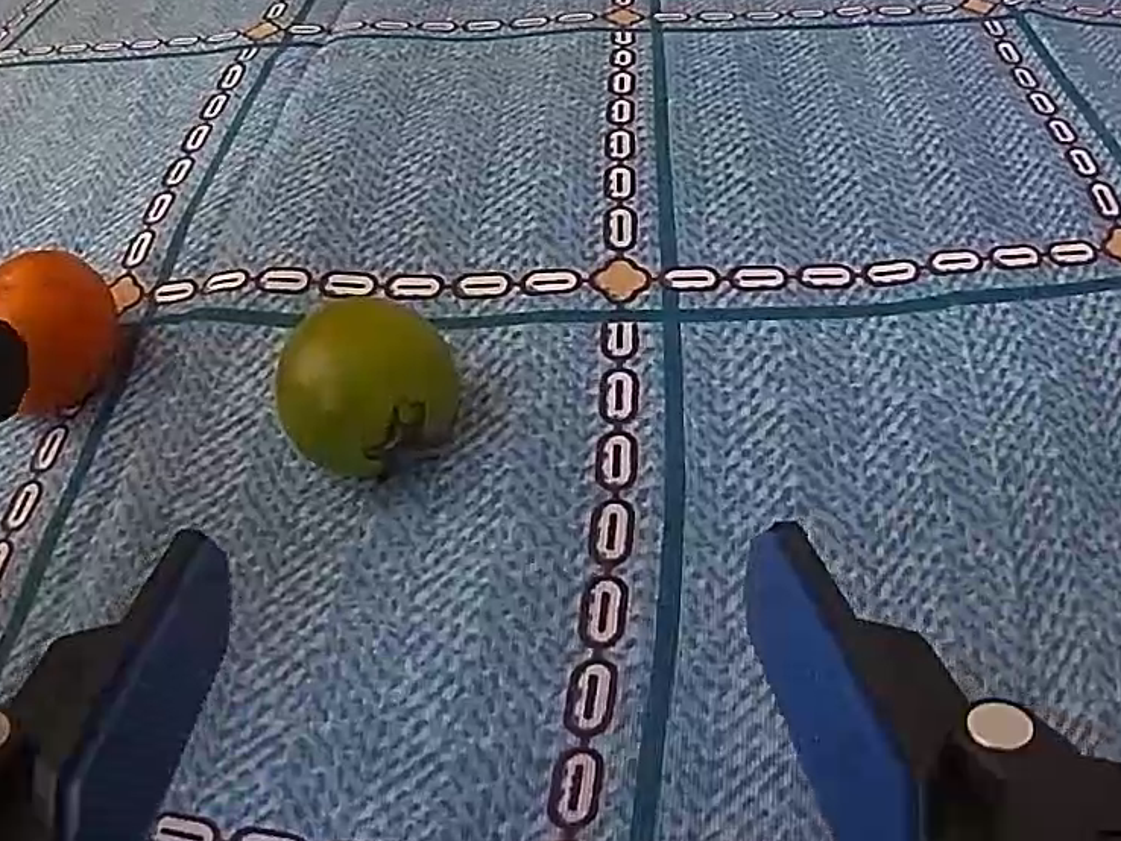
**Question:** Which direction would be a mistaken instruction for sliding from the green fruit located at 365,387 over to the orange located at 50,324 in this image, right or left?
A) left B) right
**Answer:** B

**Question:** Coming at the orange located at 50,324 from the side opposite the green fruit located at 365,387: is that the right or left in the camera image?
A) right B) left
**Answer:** B

